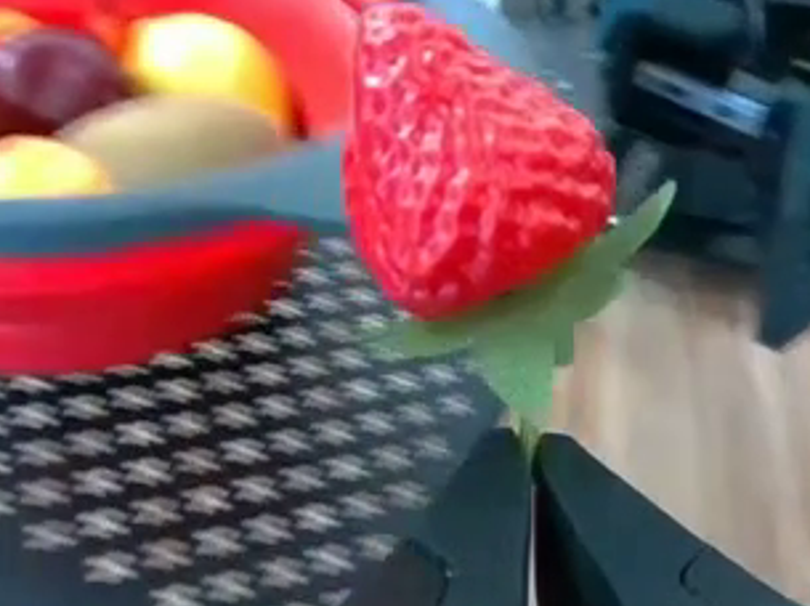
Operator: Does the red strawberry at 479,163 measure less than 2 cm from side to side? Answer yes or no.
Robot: no
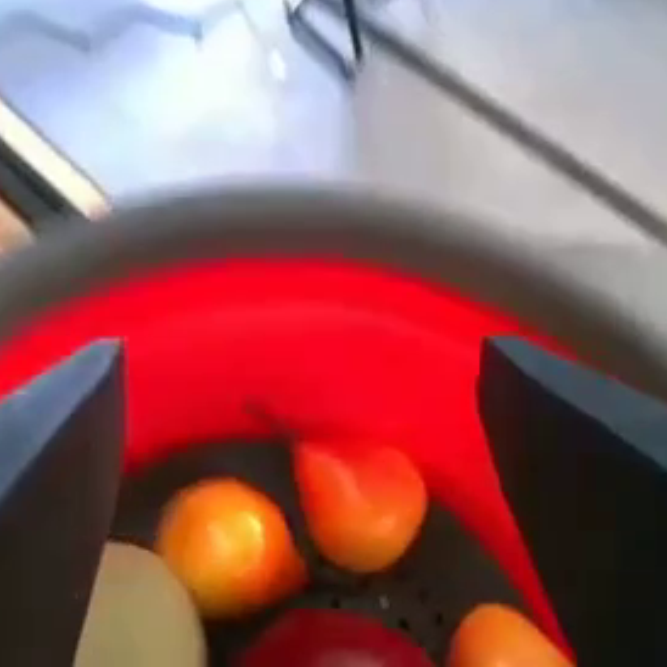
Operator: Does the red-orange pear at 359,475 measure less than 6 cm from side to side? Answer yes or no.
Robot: yes
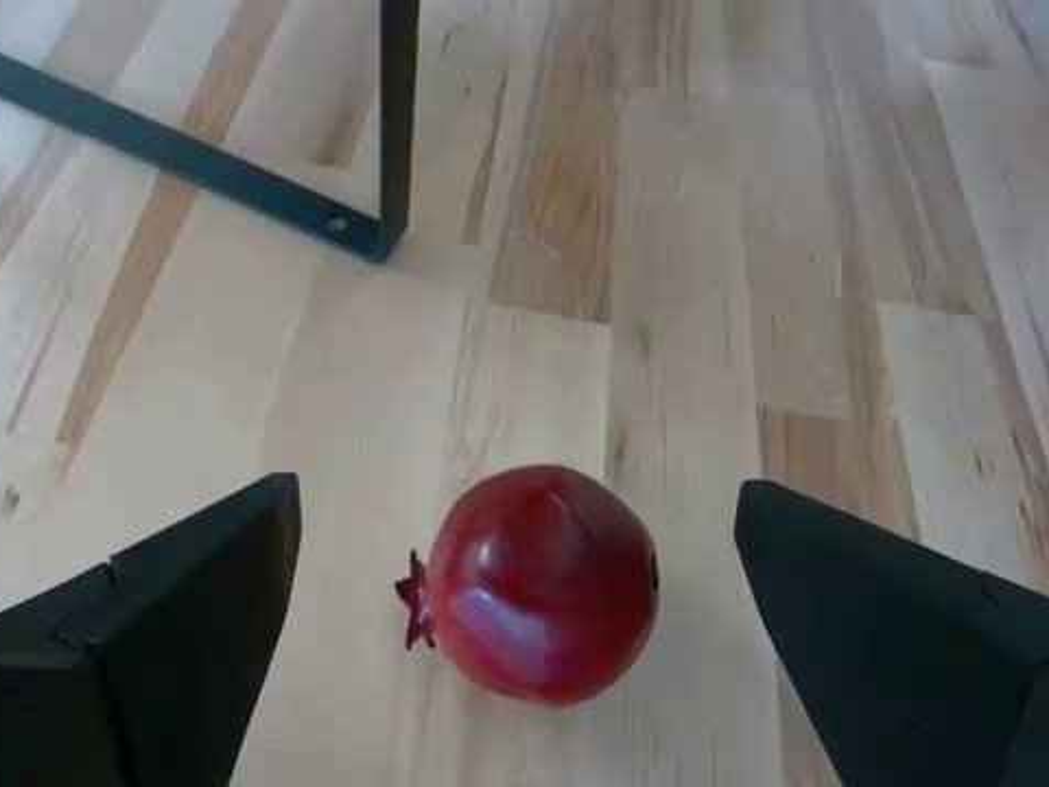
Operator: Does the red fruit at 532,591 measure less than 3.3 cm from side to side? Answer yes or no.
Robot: no
